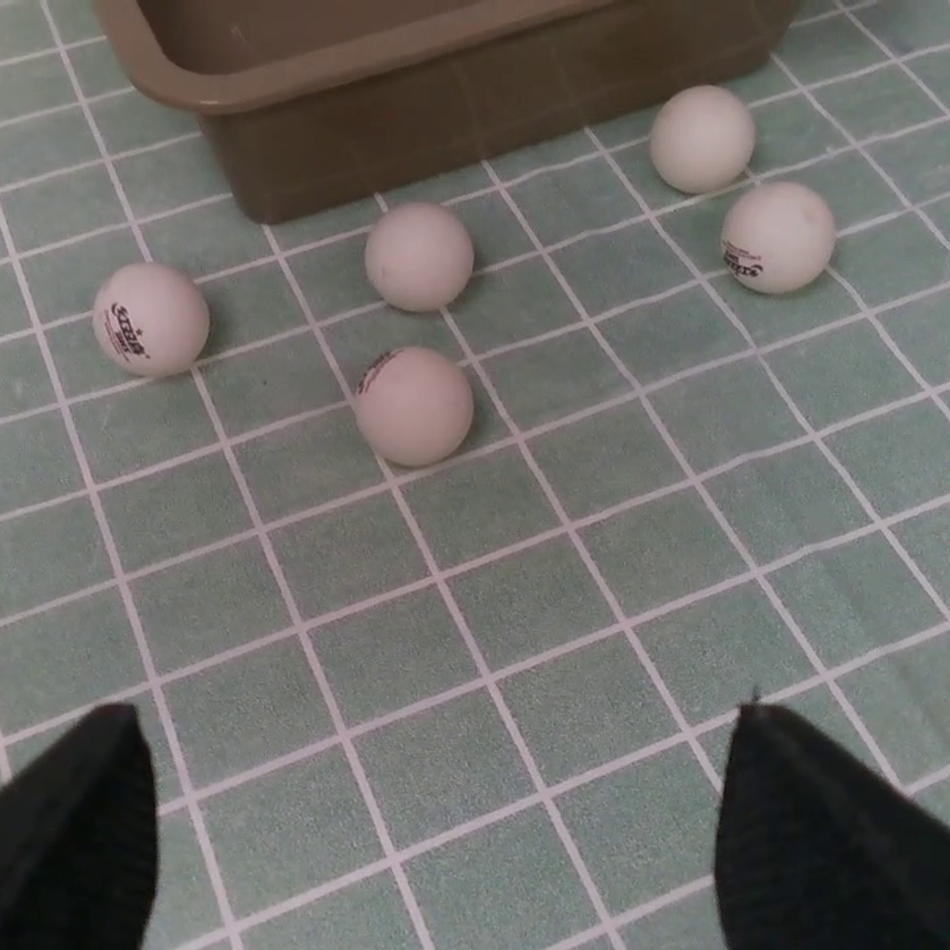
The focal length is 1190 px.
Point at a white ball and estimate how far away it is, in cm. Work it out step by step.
Position in the image: (416, 242)
Edges: (364, 257), (474, 257)
Apparent size = 474 − 364 = 110 px
Actual size ≈ 4.0 cm
Distance = focal length × actual size ÷ apparent size = 1190 × 4.0 ÷ 110 = 43.3 cm
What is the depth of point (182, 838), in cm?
34.3
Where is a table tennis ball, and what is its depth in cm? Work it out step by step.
Position in the image: (780, 222)
Edges: (722, 237), (835, 237)
Apparent size = 835 − 722 = 113 px
Actual size ≈ 3.9 cm
Distance = focal length × actual size ÷ apparent size = 1190 × 3.9 ÷ 113 = 41.1 cm
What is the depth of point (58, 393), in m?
0.43
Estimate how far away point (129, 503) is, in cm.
40.4
